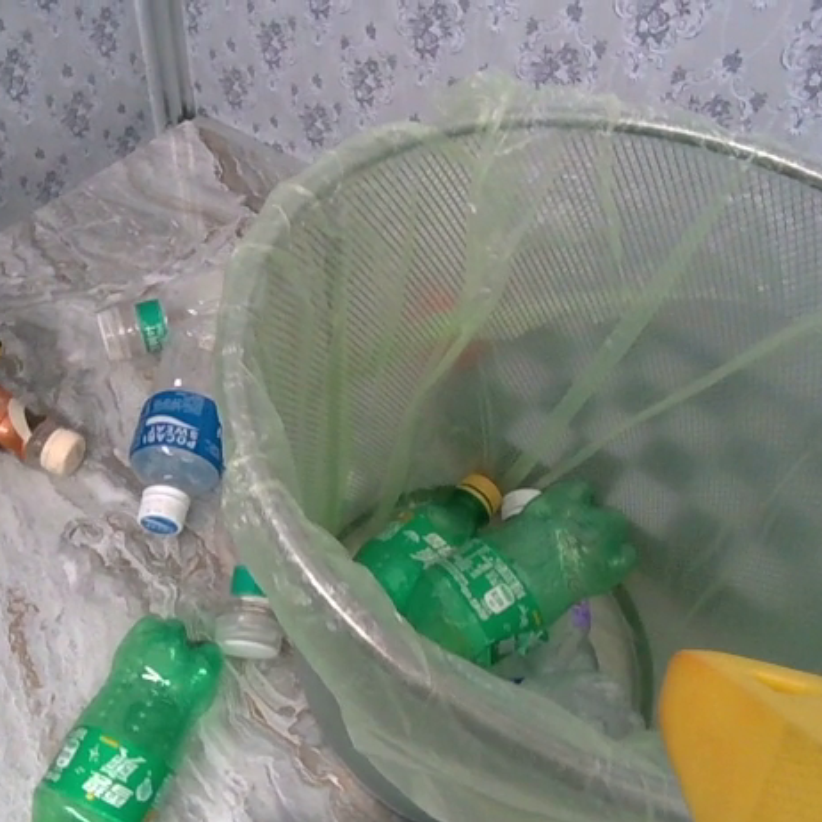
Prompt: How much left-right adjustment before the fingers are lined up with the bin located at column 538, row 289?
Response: Right: 4.4 inches.

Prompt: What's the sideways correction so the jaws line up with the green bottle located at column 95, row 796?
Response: Left: 4.1 inches.

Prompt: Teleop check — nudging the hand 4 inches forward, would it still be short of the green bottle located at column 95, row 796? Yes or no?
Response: Yes.

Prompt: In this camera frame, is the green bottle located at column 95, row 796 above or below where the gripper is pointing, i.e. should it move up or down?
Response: Down.

